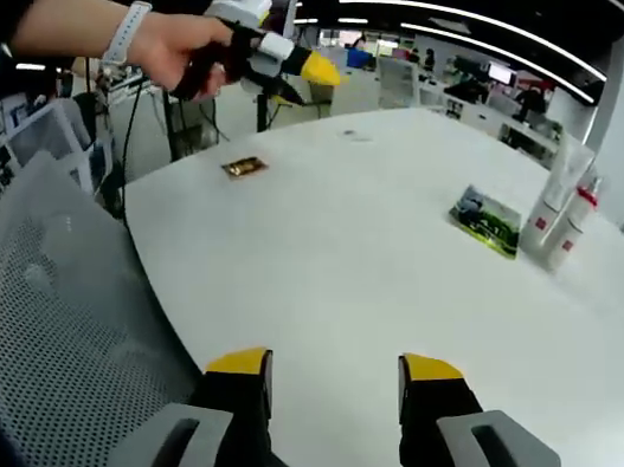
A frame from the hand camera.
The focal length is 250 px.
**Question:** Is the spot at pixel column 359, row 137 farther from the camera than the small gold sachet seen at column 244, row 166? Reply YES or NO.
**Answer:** YES

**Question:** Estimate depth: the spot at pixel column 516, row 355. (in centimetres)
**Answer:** 15.5 centimetres

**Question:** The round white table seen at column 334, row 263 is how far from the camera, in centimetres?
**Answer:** 23.9 centimetres

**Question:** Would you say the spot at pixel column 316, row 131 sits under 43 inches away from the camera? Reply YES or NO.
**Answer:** YES

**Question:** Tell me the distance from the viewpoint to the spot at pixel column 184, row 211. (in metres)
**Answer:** 0.287 metres

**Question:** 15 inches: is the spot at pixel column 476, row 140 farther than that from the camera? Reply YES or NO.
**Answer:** YES

